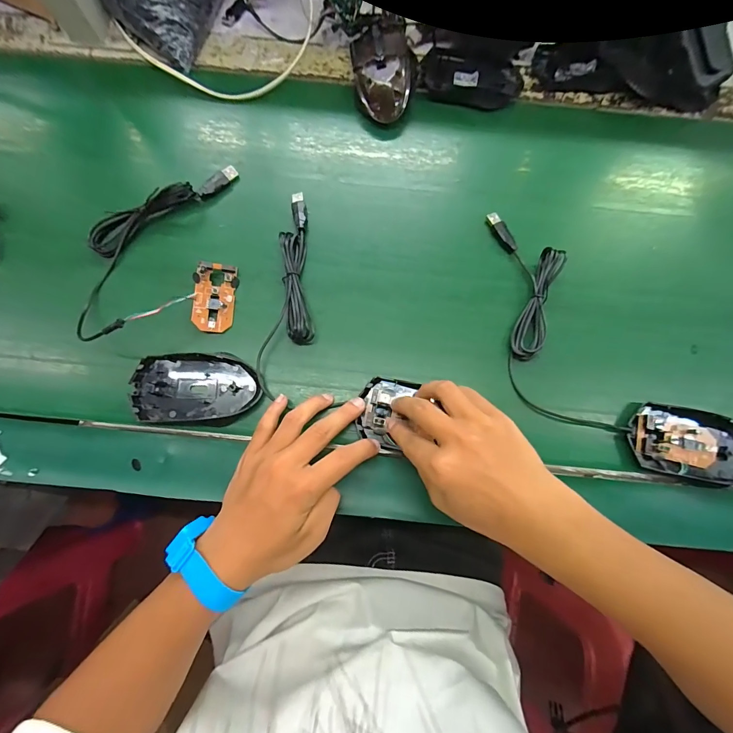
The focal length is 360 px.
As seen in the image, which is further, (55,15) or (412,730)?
(55,15)

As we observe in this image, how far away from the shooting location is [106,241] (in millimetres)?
352

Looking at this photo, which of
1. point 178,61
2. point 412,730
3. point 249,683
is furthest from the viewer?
point 178,61

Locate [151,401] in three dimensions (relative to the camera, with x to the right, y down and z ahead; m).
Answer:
(-0.193, 0.031, 0.325)

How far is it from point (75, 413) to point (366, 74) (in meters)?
0.436

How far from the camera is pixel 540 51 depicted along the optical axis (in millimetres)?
423

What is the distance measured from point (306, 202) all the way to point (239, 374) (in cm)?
18.8

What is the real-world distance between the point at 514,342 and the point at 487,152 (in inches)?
8.81

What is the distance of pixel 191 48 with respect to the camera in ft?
1.329

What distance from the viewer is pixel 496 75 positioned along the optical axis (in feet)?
1.359

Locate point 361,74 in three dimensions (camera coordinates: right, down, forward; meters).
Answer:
(-0.005, -0.304, 0.378)

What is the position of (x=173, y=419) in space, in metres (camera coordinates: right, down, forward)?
(-0.174, 0.048, 0.326)

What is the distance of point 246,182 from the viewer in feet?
1.253

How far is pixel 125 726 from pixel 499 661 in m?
0.352

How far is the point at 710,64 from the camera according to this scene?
38.5cm

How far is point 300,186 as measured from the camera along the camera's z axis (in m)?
0.379

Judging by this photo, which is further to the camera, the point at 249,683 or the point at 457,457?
the point at 249,683

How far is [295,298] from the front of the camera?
33.7cm

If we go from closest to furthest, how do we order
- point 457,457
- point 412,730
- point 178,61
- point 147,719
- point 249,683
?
point 457,457
point 147,719
point 412,730
point 249,683
point 178,61

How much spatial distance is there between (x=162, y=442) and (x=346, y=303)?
213 millimetres

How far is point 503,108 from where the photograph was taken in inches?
16.22

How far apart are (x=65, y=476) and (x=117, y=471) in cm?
4.8
